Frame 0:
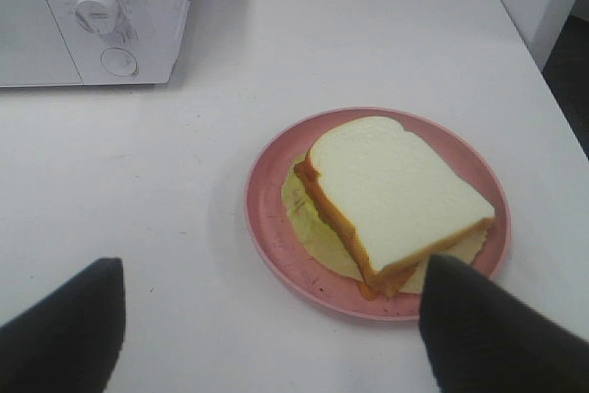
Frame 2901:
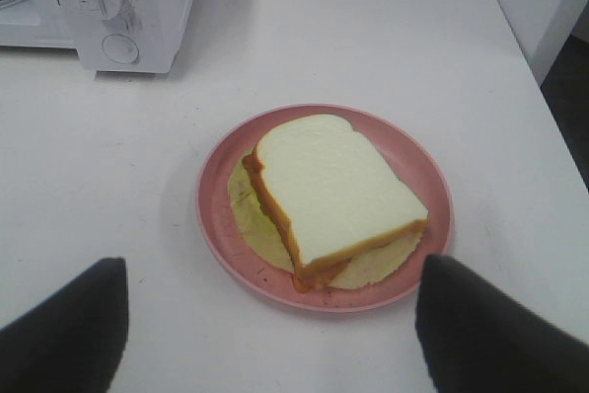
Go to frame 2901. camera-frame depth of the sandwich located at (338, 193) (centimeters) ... 38
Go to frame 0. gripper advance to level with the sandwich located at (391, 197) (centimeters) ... 24
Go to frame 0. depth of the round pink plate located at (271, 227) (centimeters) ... 41
